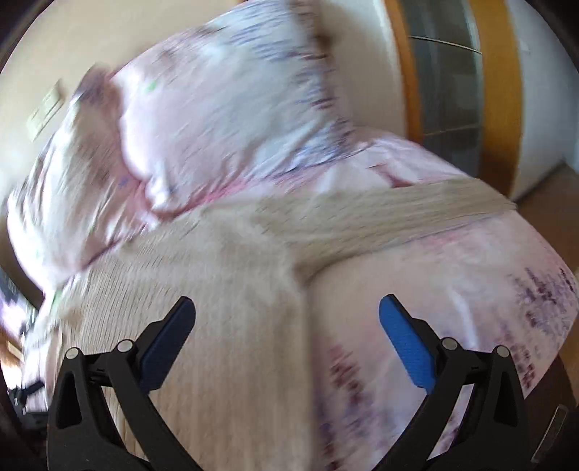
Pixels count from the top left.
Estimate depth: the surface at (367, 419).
The surface at (367, 419) sits about 11.7cm away.
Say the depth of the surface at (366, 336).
Estimated at 17.3cm.
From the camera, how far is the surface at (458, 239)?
The camera is 21.1cm from the surface at (458, 239).
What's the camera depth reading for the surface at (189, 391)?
Approximately 15.7cm.
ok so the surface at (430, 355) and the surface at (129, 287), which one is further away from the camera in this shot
Farther: the surface at (129, 287)
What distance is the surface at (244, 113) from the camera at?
I'd say 30.6cm.
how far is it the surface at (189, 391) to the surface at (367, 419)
Around 15.7cm, point to point.
